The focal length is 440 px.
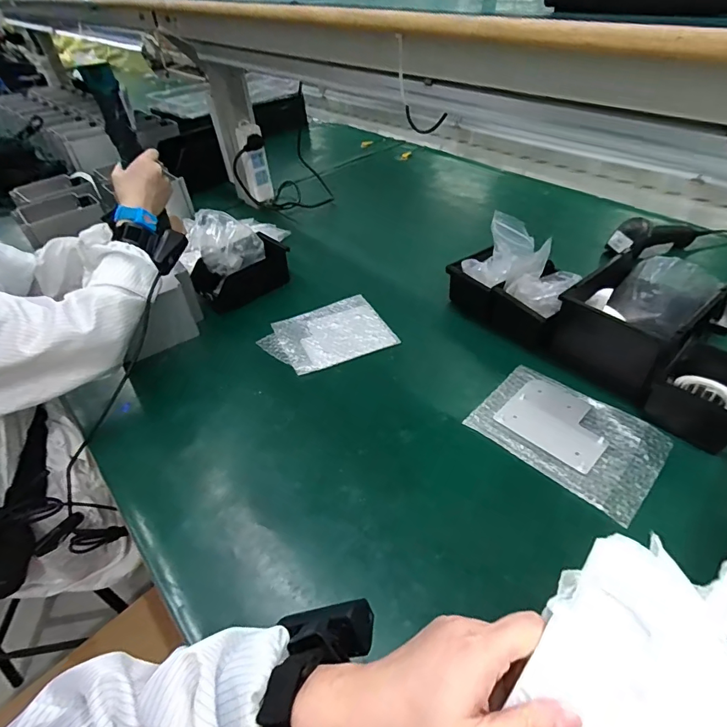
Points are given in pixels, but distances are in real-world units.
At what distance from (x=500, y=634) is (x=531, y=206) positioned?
3.432ft

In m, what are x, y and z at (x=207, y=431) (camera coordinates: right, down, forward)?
(-0.231, 0.101, 0.654)

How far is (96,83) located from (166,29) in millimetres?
340

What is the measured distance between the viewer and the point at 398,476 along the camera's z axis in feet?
1.868

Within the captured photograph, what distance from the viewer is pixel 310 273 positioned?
920mm

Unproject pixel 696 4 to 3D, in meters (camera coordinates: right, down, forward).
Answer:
(0.247, -0.266, 0.327)

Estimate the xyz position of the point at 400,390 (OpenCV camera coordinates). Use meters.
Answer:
(0.056, 0.040, 0.667)

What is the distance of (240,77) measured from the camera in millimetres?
978

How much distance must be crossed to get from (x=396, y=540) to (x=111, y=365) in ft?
1.485

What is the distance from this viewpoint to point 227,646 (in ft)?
1.012

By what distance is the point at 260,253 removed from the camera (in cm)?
87.0

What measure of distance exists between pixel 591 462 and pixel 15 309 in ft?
2.395

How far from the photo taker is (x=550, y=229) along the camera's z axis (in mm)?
997

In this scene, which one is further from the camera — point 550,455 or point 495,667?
point 550,455

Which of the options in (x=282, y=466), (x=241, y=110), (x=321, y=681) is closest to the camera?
(x=321, y=681)

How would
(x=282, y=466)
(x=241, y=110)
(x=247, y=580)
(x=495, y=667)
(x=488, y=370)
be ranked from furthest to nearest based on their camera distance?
(x=241, y=110) → (x=488, y=370) → (x=282, y=466) → (x=247, y=580) → (x=495, y=667)

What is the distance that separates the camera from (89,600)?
3.704 feet

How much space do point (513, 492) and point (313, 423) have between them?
0.951 feet

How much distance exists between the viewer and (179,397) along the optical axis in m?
0.687

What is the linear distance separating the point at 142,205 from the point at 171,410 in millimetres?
323

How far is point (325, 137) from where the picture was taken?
5.732 ft

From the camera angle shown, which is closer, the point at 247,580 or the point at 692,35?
the point at 692,35

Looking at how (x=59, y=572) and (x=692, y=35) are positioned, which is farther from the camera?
(x=59, y=572)
